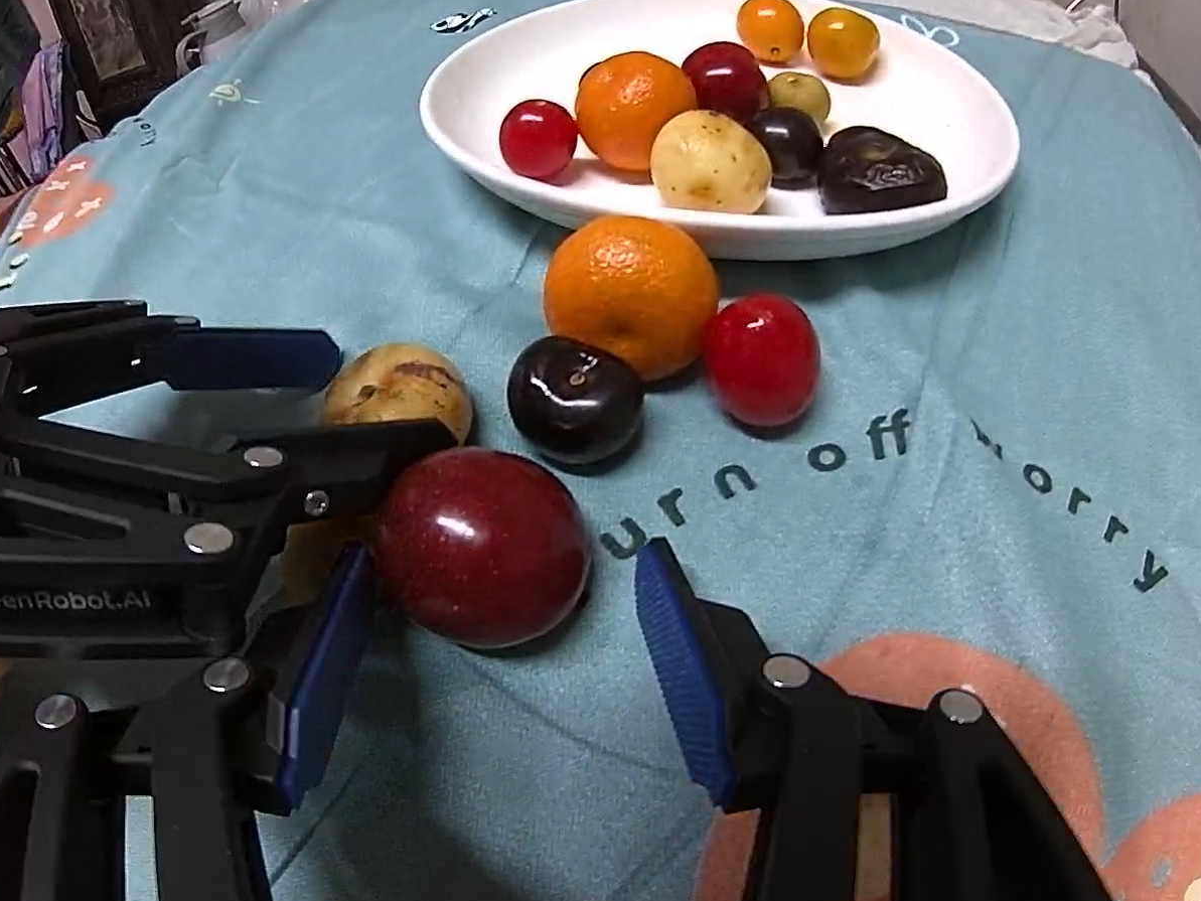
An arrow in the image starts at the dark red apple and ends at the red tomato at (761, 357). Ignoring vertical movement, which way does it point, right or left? right
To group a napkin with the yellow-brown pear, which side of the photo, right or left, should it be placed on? left
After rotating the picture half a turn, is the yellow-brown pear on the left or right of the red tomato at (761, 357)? right
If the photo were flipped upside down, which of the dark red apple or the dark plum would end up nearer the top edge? the dark red apple
